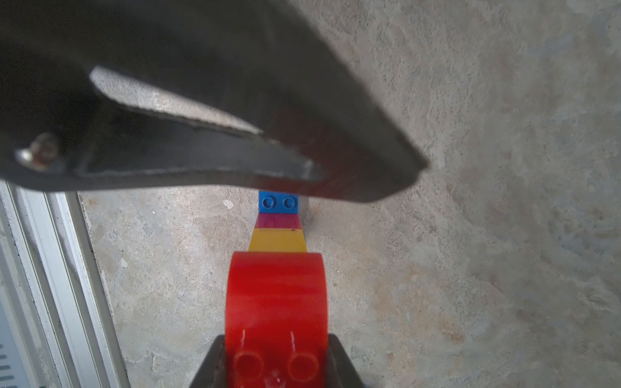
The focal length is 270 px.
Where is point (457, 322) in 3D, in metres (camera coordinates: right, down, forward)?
(0.133, 0.110, 0.269)

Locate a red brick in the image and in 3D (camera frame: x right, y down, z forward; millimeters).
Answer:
[276,297], at (-11, 30, 82)

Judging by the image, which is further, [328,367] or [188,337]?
[188,337]

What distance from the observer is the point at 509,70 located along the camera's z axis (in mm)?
230

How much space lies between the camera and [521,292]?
0.27 meters

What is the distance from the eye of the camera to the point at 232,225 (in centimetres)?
22.8

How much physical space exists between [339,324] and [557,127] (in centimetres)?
23.4

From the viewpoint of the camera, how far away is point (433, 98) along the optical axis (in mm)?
227

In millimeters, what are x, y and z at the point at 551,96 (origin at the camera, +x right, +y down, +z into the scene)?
(184, -71, 237)

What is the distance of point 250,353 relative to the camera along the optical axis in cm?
7.8

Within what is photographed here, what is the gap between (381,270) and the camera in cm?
25.1

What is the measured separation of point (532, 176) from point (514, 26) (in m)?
0.11

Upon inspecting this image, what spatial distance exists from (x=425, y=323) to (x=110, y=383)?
31.2 cm

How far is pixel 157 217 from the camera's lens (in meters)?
0.22

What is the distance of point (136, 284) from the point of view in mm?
231

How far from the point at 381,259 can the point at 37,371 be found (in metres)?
0.35

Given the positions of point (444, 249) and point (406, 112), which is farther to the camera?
point (444, 249)

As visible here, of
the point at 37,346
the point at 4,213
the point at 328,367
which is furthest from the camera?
the point at 37,346
